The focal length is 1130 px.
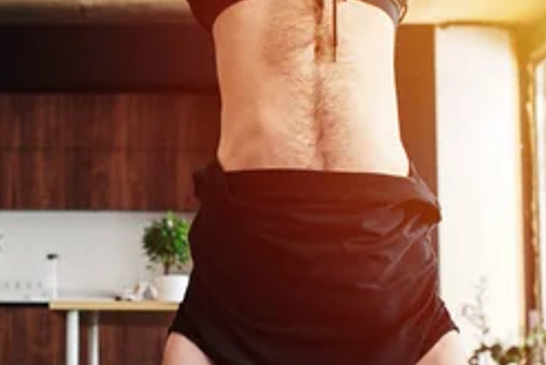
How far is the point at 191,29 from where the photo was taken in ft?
26.4

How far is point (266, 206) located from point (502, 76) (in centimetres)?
681

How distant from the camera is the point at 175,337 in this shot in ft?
6.09

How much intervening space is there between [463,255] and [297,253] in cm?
639

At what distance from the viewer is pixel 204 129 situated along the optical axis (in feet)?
26.8

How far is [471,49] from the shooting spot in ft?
27.3

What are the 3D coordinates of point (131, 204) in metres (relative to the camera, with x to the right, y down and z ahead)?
(-1.01, 0.16, 8.04)

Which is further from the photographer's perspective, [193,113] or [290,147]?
[193,113]

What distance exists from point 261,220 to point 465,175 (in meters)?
6.47

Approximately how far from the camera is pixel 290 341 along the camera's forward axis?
1.78 meters

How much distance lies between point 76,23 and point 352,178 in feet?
21.5

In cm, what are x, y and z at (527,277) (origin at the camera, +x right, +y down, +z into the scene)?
(173, 66, 793)

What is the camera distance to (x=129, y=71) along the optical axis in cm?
799

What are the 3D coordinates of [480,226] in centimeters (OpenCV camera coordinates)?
(143, 31, 804)

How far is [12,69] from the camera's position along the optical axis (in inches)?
312

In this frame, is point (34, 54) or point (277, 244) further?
point (34, 54)

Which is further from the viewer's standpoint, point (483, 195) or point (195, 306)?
point (483, 195)

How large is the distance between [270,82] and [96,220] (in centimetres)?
670

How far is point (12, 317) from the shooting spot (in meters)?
7.53

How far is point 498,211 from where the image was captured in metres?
8.06

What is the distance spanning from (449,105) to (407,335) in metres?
6.50
